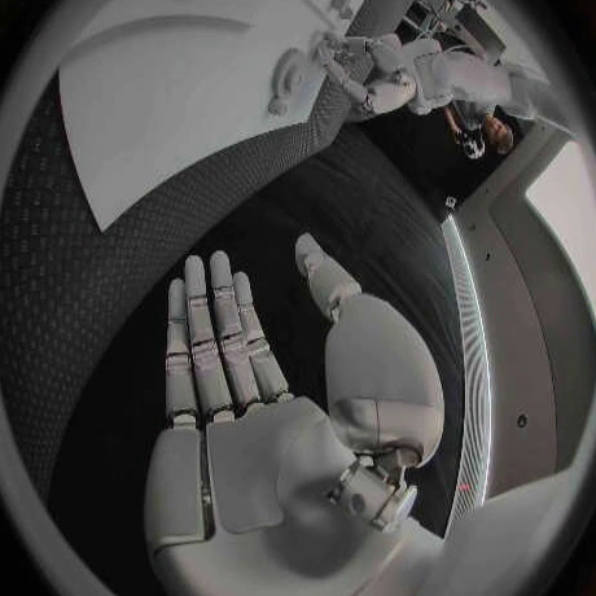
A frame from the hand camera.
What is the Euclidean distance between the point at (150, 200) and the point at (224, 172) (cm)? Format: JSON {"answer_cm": 11.0}
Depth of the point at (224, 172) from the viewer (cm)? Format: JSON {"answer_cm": 20.0}
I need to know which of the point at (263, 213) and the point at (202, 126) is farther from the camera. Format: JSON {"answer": "point at (263, 213)"}
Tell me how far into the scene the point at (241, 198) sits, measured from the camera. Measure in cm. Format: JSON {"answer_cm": 28.8}
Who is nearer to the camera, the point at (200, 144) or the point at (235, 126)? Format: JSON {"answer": "point at (200, 144)"}
